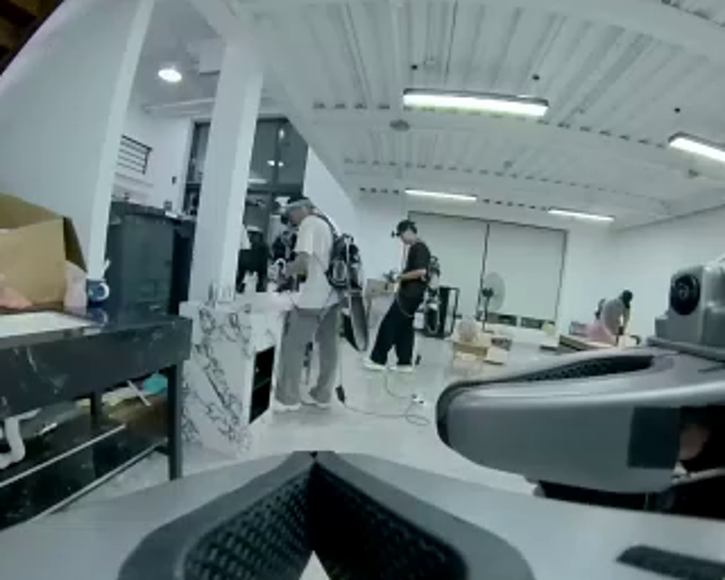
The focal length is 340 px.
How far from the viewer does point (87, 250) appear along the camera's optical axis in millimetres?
1257

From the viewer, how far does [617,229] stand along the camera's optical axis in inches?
194.30

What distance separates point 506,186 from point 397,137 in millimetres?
2141

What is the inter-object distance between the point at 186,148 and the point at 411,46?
3.500 metres

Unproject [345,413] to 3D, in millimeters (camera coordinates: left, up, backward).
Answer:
(120, -985, -2645)

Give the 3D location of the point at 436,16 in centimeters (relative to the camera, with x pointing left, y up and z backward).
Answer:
(-58.7, 193.7, -206.6)

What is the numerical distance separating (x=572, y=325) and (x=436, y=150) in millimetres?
3349

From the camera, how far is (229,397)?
5.543 ft

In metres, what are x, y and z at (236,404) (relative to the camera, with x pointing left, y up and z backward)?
(0.655, -0.617, -1.688)

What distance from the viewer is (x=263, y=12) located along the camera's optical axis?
202.1 cm

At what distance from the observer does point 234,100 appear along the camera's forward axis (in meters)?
2.061

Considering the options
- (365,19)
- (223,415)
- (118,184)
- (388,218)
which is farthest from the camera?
(388,218)

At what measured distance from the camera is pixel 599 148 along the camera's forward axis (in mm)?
3466

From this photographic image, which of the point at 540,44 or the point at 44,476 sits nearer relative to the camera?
the point at 44,476

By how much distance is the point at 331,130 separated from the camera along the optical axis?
415.4 cm

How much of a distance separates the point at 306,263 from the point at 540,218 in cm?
418.5

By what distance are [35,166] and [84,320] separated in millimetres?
1375

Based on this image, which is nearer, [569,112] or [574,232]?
[569,112]

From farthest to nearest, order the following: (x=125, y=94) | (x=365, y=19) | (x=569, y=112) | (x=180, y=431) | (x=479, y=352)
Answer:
(x=479, y=352), (x=569, y=112), (x=365, y=19), (x=125, y=94), (x=180, y=431)

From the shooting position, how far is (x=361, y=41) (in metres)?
2.438

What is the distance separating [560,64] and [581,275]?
11.756 ft

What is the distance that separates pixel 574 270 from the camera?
5051 mm

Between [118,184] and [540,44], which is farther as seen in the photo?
[118,184]
